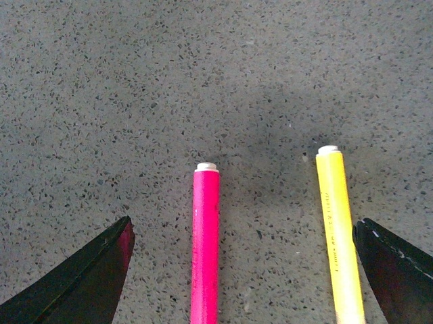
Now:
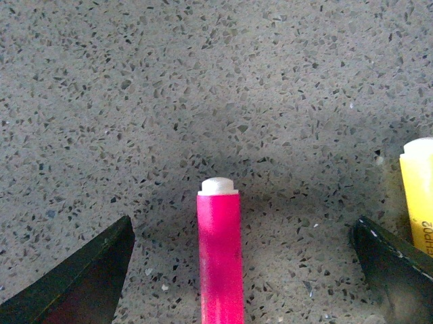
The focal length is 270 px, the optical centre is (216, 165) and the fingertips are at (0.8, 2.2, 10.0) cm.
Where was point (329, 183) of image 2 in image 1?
[274, 171]
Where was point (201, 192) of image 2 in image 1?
[197, 169]
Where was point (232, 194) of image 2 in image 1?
[215, 171]
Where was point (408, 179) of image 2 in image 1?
[319, 169]
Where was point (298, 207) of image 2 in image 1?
[255, 184]
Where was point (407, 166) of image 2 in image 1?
[319, 161]
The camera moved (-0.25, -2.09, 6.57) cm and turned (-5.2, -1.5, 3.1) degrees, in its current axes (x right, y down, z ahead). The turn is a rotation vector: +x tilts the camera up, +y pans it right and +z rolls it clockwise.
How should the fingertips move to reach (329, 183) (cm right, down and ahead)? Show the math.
Same point in image 1: (274, 171)
Lens distortion: small
Corrected for the turn = (274, 171) rotated by (5.2, 1.5, -3.1) degrees = (281, 143)
Parallax in x = 281 - 329 = -48 px
Pixels from centre = 281 - 216 = 65 px
Depth = (focal length × move right - pixels from centre × move ahead) / parallax = (270 × (-0.25) - 65 × 6.57) / (-48) = (-67.5 - 427.05) / (-48) = -494.55 / (-48) = 10.3 cm
Right of the camera = (x - centre x) × depth / focal length = (329 - 216) × 10.3 / 270 = 4.3 cm
Down from the camera = (y - centre y) × depth / focal length = (183 - 165) × 10.3 / 270 = 0.7 cm
From the fingertips = (right, down, depth) - fingertips = (4.3, 0.7, 10.3) - (0.8, 2.2, 10.0) = (3.5, -1.5, 0.3) cm
Between the fingers? maybe
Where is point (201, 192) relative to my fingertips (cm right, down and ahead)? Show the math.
Same point in image 1: (197, 169)
Lens distortion: small
Corrected for the turn = (197, 169) rotated by (5.2, 1.5, -3.1) degrees = (204, 145)
Parallax in y = 145 - 192 = -47 px
Pixels from centre = 145 - 165 = -20 px
Depth = (focal length × move down - pixels from centre × move ahead) / parallax = (270 × (-2.09) - (-20) × 6.57) / (-47) = (-564.3 - (-131.4)) / (-47) = -432.9 / (-47) = 9.2 cm
Right of the camera = (x - centre x) × depth / focal length = (201 - 216) × 9.2 / 270 = -0.5 cm
Down from the camera = (y - centre y) × depth / focal length = (192 - 165) × 9.2 / 270 = 0.9 cm
From the fingertips = (right, down, depth) - fingertips = (-0.5, 0.9, 9.2) - (0.8, 2.2, 10.0) = (-1.3, -1.3, -0.8) cm
Between the fingers? maybe
